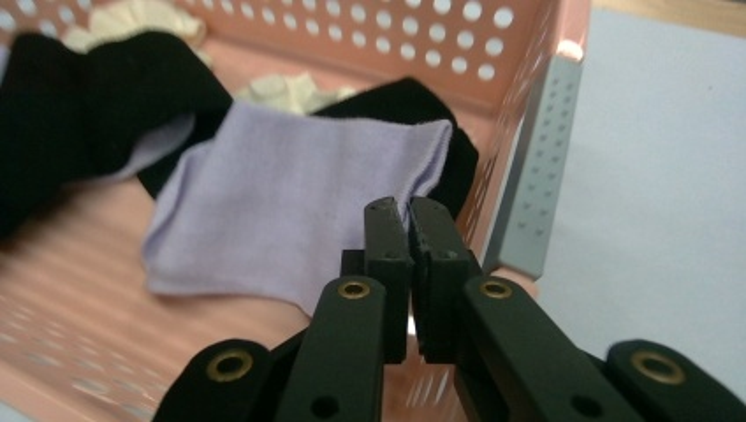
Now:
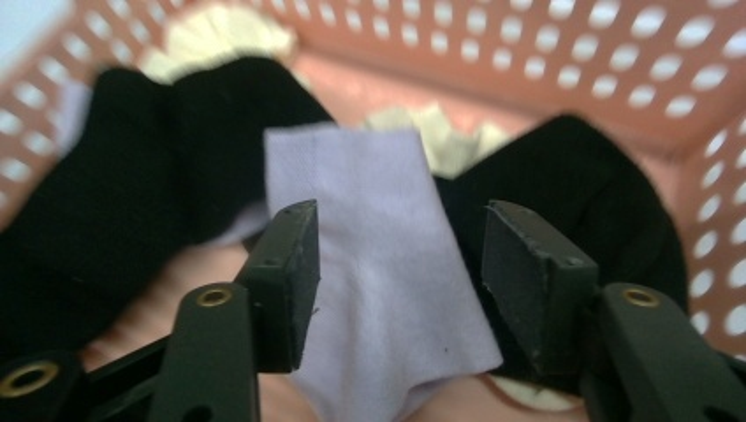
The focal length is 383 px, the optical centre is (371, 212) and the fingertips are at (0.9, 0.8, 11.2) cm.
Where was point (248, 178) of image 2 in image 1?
[142, 119]
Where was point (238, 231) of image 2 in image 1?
[133, 165]
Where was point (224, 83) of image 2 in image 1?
[129, 51]
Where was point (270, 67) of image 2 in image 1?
[170, 40]
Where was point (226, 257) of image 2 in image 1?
[124, 190]
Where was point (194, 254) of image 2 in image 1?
[97, 187]
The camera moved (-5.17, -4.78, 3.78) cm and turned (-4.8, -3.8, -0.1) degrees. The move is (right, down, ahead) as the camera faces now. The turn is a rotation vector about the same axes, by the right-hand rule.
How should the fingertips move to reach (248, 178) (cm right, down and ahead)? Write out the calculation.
Same point in image 1: (142, 119)
Lens distortion: small
Corrected for the turn = (142, 119) rotated by (4.8, 3.8, 0.1) degrees = (170, 88)
Parallax in y = 88 - 178 = -90 px
Pixels from centre = 88 - 212 = -124 px
Depth = (focal length * move down - pixels from centre * move ahead) / parallax = (383 * (-4.78) - (-124) * 3.78) / (-90) = (-1830.74 - (-468.72)) / (-90) = -1362.02 / (-90) = 15.1 cm
Right of the camera = (x - centre x) * depth / focal length = (248 - 371) * 15.1 / 383 = -4.8 cm
Down from the camera = (y - centre y) * depth / focal length = (178 - 212) * 15.1 / 383 = -1.3 cm
From the fingertips = (right, down, depth) - fingertips = (-4.8, -1.3, 15.1) - (0.9, 0.8, 11.2) = (-5.7, -2.1, 3.9) cm
Would closing now pinch that exact spot? no
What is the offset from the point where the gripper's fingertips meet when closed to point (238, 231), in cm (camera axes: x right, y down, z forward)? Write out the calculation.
Same point in image 1: (133, 165)
Lens distortion: small
Corrected for the turn = (133, 165) rotated by (4.8, 3.8, 0.1) degrees = (164, 134)
Parallax in y = 134 - 231 = -97 px
Pixels from centre = 134 - 212 = -78 px
Depth = (focal length * move down - pixels from centre * move ahead) / parallax = (383 * (-4.78) - (-78) * 3.78) / (-97) = (-1830.74 - (-294.84)) / (-97) = -1535.9 / (-97) = 15.8 cm
Right of the camera = (x - centre x) * depth / focal length = (238 - 371) * 15.8 / 383 = -5.5 cm
Down from the camera = (y - centre y) * depth / focal length = (231 - 212) * 15.8 / 383 = 0.8 cm
From the fingertips = (right, down, depth) - fingertips = (-5.5, 0.8, 15.8) - (0.9, 0.8, 11.2) = (-6.4, 0.0, 4.6) cm
Would closing now pinch that exact spot? no
